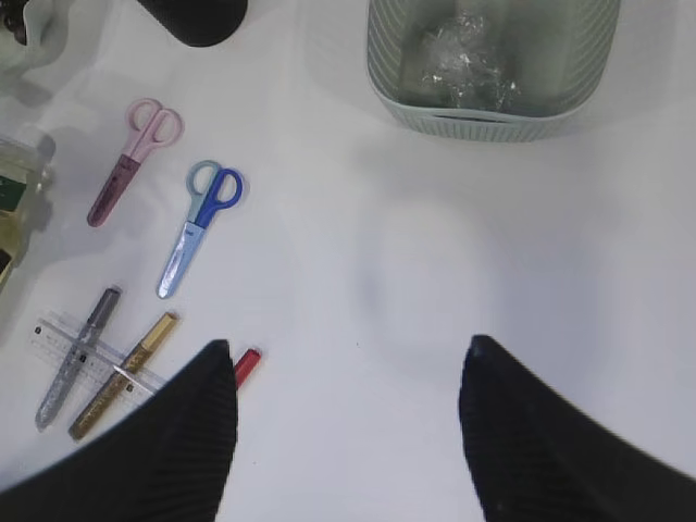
Q1. Starting from the centre of the picture, which direction leads away from the gold pen at pixel x=136, y=359, right or left?
A1. right

Q2. Which half, top or bottom, does the blue scissors at pixel x=207, y=203 occupy after the frame is given a three-quarter turn clockwise?
A2. bottom

Q3. If a plan requires the gold pen at pixel x=136, y=359 to be left of the gripper in the camera view, is that requirement met?
A3. yes

Q4. Which way would a fan aimed from the ruler at pixel x=51, y=337 at the blue scissors at pixel x=207, y=203 push the air, left or right as seen by the camera?
A4. right

